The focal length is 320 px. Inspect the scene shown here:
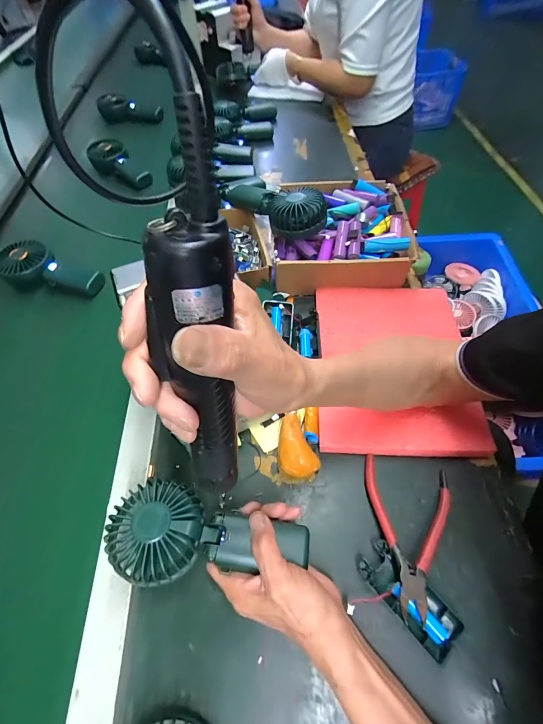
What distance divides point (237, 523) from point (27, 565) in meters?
0.363

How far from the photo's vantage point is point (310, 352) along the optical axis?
438 millimetres

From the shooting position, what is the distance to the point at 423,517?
34.8 cm

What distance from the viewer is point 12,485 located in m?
0.476

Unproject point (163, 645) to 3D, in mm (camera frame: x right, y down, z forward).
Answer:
(-98, 258, 292)

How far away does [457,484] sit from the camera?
0.364 meters

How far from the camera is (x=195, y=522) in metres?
0.291

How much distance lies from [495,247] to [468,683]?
0.843 metres

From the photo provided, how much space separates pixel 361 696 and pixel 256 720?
3.87 inches

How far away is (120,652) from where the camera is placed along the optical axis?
11.38 inches

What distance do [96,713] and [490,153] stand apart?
7.285ft

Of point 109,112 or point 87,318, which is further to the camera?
point 109,112

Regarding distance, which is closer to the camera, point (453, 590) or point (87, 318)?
point (453, 590)

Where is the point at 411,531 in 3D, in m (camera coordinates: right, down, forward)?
(0.148, 0.179, 0.340)

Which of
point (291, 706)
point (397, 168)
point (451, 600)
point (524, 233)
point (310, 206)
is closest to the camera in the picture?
point (291, 706)

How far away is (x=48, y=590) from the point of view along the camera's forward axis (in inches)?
17.37

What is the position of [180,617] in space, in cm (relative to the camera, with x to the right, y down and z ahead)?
(-8.5, 24.0, 30.2)

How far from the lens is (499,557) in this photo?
32.3 cm

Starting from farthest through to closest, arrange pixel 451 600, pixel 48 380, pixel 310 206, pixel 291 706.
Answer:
pixel 48 380, pixel 310 206, pixel 451 600, pixel 291 706

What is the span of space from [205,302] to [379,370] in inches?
8.05

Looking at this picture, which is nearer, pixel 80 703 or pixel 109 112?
pixel 80 703

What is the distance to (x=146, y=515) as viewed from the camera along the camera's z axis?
0.953 ft

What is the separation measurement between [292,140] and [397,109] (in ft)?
1.107
